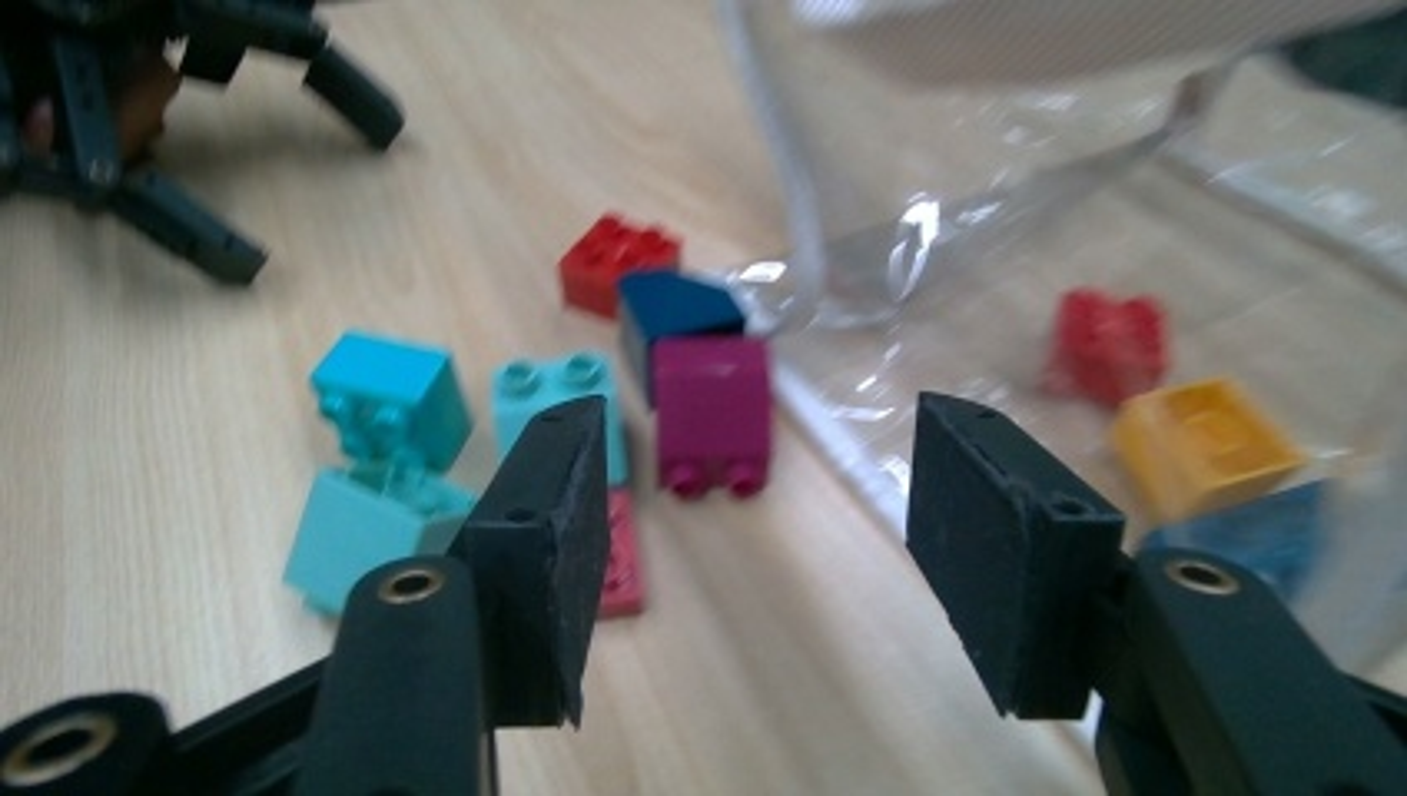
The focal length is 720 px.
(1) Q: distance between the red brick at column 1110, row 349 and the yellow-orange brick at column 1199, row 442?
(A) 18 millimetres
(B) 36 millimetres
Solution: B
